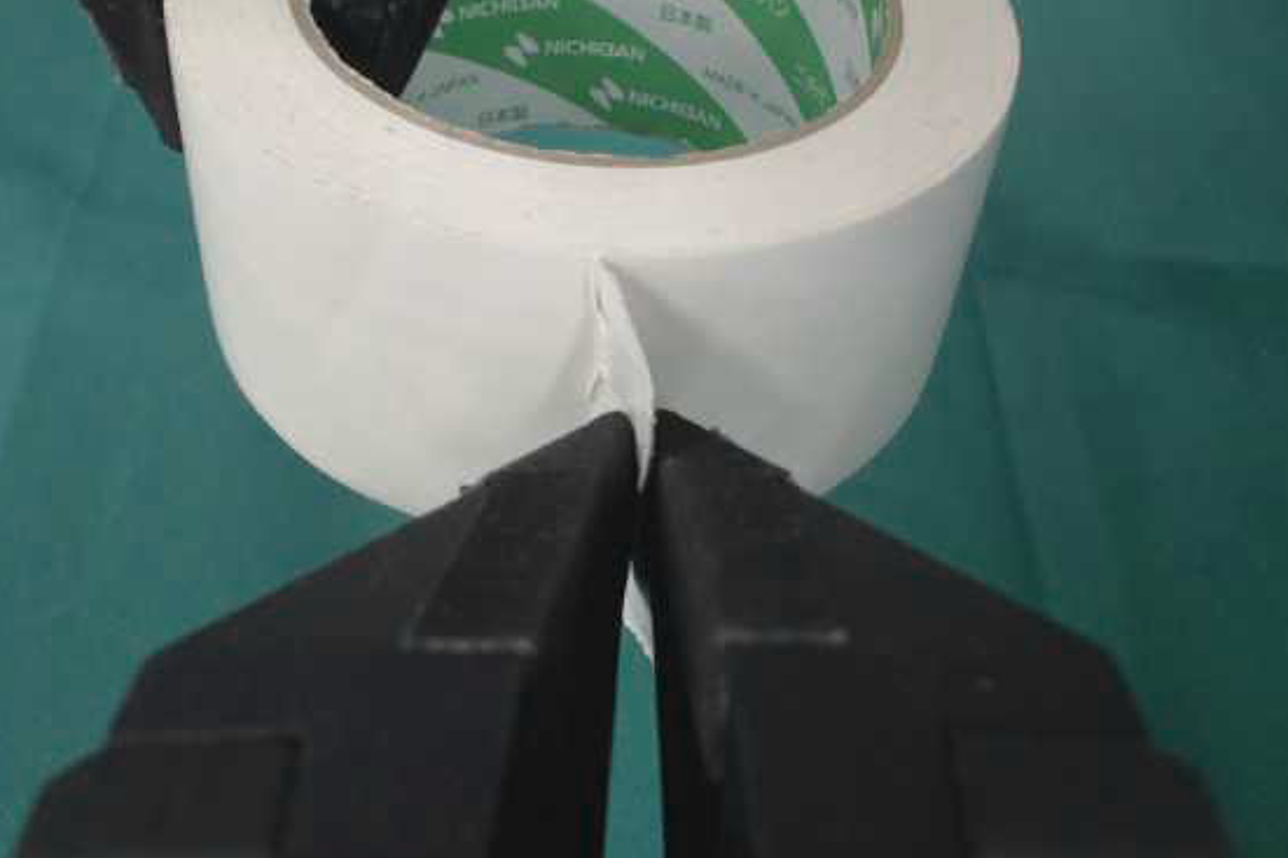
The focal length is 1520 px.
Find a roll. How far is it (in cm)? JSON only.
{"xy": [440, 293], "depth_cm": 13.8}
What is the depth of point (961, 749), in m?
0.079
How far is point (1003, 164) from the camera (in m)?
0.450
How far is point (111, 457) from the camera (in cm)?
34.6
